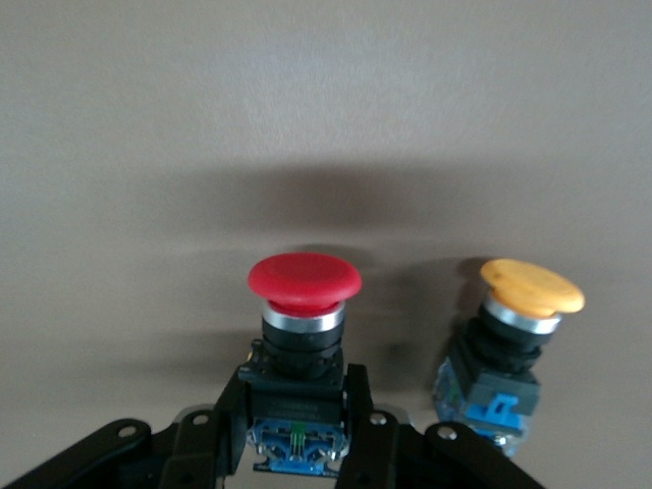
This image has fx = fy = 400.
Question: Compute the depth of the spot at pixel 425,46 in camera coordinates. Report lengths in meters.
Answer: Roughly 0.161 meters from the viewpoint.

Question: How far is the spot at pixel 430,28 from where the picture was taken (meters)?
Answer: I'd say 0.159 meters.

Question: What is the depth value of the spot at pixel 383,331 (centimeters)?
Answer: Depth: 19.2 centimeters.

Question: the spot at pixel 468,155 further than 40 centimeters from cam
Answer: No.

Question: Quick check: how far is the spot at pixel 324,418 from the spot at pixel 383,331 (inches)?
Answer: 2.4 inches

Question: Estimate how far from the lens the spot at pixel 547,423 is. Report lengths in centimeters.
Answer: I'd say 20.1 centimeters.

